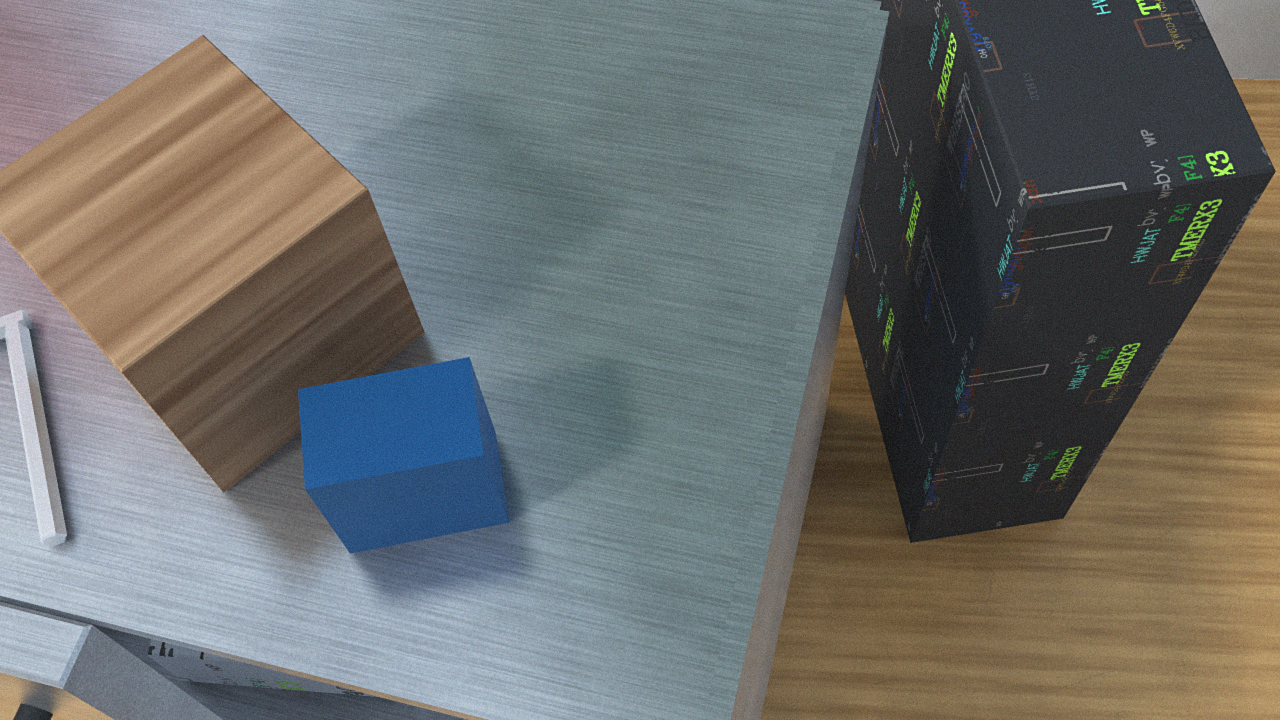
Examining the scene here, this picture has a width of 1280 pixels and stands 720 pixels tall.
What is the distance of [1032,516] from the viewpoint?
20.54 inches

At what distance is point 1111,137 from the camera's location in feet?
1.09

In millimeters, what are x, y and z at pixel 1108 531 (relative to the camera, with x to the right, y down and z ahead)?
(186, 68, 527)

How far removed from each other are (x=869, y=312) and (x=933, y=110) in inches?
5.96

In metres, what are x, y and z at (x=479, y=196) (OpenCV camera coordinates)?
(-0.040, -0.040, 0.327)

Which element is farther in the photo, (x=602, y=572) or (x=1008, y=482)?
(x=1008, y=482)

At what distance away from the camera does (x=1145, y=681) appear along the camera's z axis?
49.8 cm

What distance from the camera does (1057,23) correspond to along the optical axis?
13.87 inches

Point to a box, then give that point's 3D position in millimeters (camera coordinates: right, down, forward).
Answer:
(1035,238), at (101, -31, 338)

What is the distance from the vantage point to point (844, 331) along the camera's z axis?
57.6cm

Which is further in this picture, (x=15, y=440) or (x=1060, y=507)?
(x=1060, y=507)

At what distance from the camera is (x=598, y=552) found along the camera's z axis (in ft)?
0.92

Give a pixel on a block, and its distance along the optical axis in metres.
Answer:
(402, 455), 0.255 metres

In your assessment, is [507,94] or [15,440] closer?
[15,440]

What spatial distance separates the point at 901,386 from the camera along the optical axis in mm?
499

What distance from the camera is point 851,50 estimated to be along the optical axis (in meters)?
0.34

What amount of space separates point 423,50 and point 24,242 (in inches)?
5.01

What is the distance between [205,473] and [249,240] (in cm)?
6.7

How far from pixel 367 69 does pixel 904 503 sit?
0.28 metres
